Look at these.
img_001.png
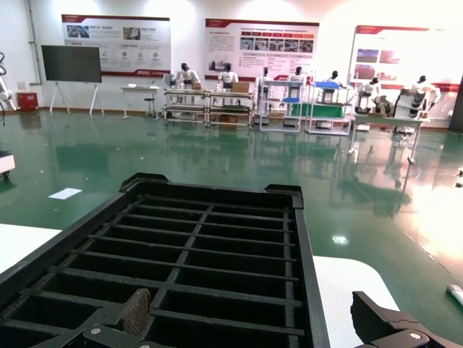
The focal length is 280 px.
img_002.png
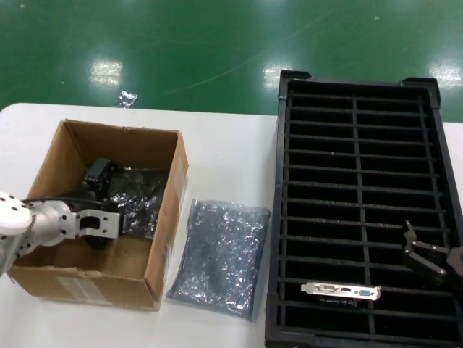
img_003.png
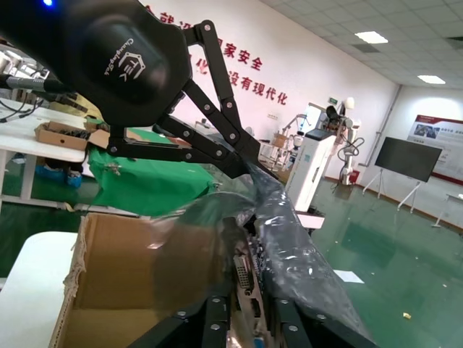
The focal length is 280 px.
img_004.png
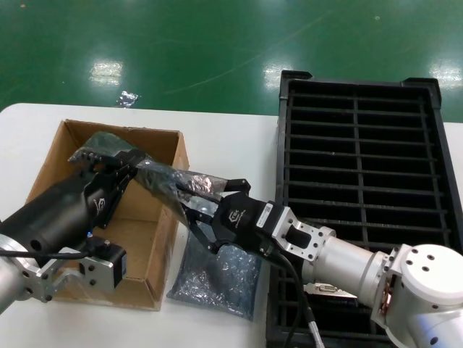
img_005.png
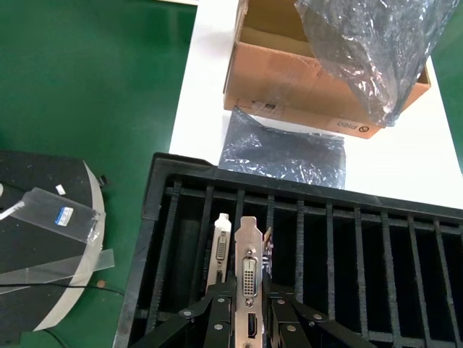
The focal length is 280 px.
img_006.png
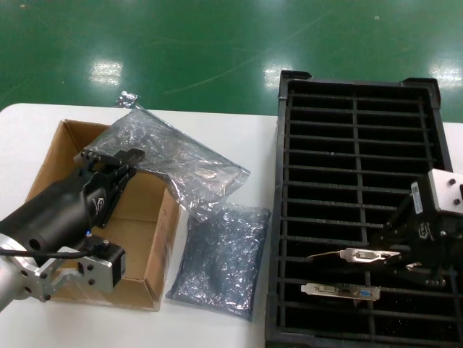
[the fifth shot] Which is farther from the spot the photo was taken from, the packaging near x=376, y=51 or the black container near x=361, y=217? black container
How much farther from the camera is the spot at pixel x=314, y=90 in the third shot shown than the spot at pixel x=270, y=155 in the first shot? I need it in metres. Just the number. 2.42
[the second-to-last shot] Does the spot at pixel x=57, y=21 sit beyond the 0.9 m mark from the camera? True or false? True
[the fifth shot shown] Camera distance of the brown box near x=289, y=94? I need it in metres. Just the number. 0.49
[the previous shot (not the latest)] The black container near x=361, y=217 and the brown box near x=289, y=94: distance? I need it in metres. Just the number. 0.24
